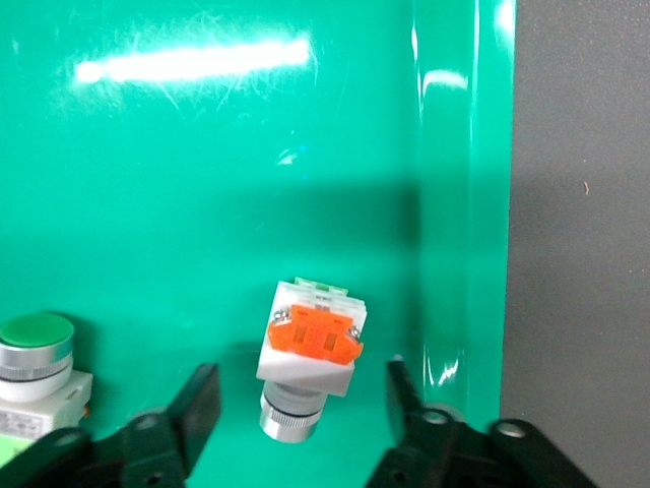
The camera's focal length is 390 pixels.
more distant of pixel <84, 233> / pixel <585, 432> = pixel <585, 432>
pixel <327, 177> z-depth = 15.8 cm
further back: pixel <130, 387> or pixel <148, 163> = pixel <130, 387>
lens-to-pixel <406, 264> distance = 16.7 cm
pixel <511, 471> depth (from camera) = 9.2 cm
